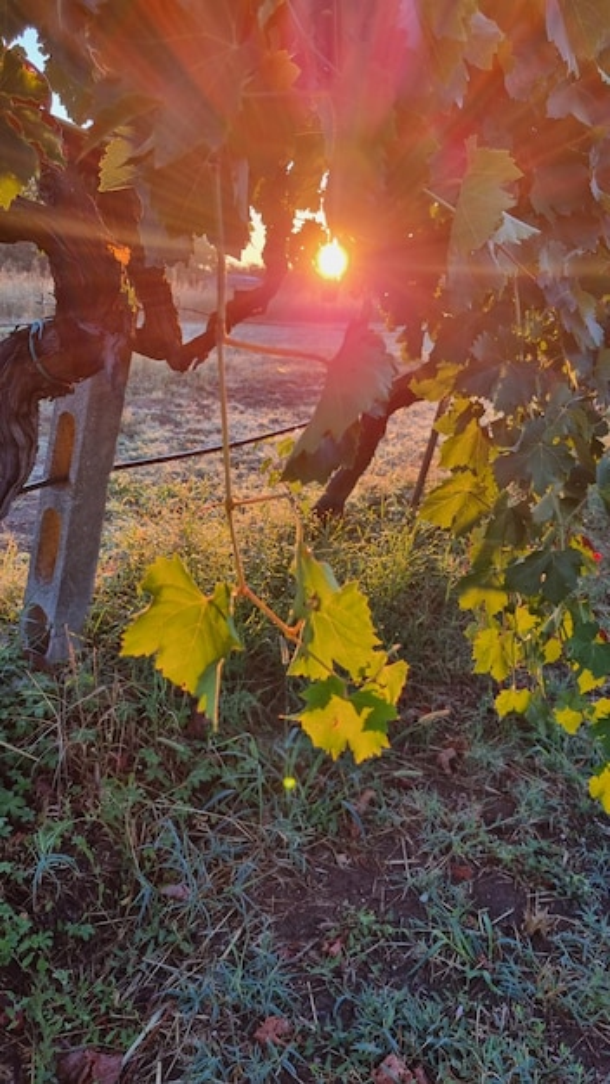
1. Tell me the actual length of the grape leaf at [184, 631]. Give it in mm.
150 millimetres
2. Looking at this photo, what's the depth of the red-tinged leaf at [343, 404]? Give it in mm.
962 millimetres
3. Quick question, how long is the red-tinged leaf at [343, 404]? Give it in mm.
136 millimetres
